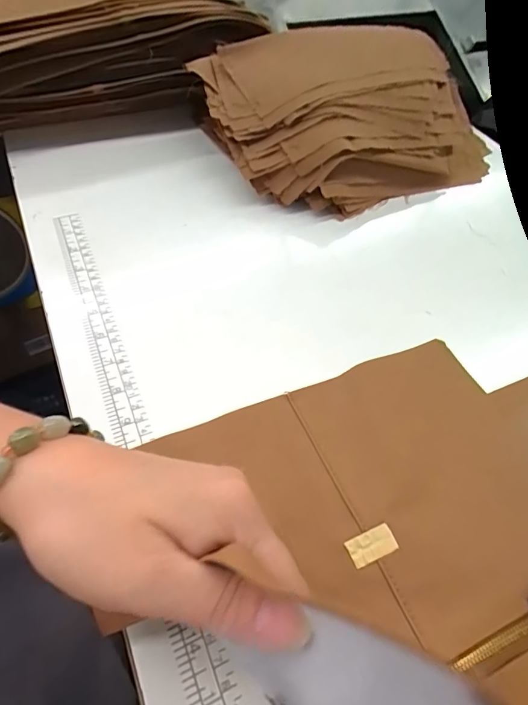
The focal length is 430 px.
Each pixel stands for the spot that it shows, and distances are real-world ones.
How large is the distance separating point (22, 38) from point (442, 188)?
0.43 m

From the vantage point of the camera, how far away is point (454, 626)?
0.716 feet

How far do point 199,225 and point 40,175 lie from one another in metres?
0.16

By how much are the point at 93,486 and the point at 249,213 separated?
31.3 cm

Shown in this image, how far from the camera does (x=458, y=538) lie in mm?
244

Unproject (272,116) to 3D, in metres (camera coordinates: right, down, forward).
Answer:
(0.008, -0.219, 0.401)

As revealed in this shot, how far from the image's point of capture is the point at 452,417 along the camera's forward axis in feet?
0.96

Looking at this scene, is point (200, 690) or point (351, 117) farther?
point (351, 117)

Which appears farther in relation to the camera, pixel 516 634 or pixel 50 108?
pixel 50 108

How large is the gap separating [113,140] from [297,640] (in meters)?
0.49

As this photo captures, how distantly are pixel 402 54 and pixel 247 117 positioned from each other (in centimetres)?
18.1

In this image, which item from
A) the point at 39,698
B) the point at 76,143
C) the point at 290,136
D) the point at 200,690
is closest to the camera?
the point at 200,690

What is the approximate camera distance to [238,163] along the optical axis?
1.338 ft

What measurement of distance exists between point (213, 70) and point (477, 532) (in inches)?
18.53

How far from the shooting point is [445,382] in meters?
0.31

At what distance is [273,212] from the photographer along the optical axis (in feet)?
1.35

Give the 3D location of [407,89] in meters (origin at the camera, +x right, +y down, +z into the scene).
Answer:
(0.141, -0.257, 0.422)

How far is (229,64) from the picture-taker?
424 millimetres

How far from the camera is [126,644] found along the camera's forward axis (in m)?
0.21

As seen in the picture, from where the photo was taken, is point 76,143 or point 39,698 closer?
point 39,698

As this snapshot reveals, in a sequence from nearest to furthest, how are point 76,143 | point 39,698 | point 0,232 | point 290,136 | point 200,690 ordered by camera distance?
point 200,690, point 39,698, point 290,136, point 76,143, point 0,232

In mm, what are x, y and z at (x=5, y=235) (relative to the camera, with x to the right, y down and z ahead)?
(-416, -189, 693)

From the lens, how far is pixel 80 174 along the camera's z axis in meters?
0.43
